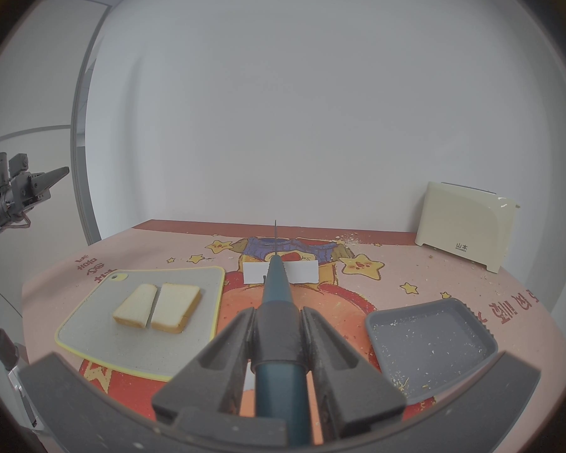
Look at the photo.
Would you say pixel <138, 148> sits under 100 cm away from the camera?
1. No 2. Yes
2. Yes
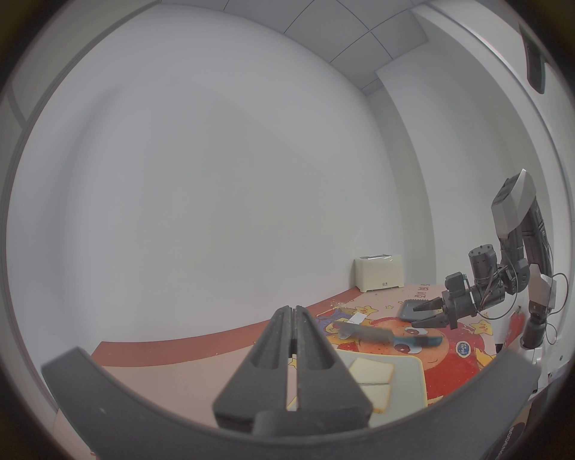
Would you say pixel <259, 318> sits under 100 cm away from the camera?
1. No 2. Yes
2. Yes
